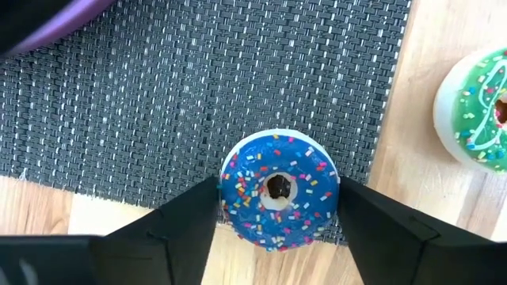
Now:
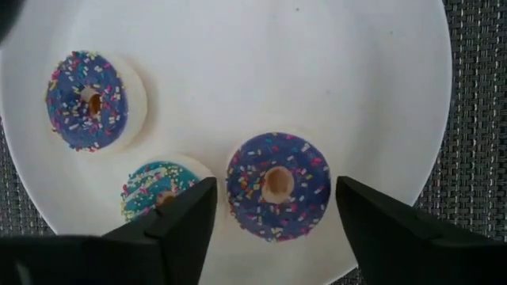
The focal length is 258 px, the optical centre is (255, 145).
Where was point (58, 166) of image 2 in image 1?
out of view
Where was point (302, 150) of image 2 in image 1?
moved
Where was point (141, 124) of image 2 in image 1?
out of view
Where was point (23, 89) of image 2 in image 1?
out of view
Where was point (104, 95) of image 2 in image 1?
out of view
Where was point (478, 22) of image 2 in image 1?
out of view
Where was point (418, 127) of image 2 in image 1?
out of view
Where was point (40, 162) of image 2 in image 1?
out of view
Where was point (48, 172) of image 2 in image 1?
out of view
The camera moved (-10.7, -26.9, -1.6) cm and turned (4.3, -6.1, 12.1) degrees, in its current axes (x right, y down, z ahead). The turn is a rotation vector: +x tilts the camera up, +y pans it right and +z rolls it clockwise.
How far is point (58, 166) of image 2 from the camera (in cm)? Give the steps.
In image 1: out of view, so can't triangulate
Depth by eye ~ 12.9 cm
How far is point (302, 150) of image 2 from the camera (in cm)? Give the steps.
In image 1: it moved, so can't triangulate
Depth by eye ~ 10.6 cm
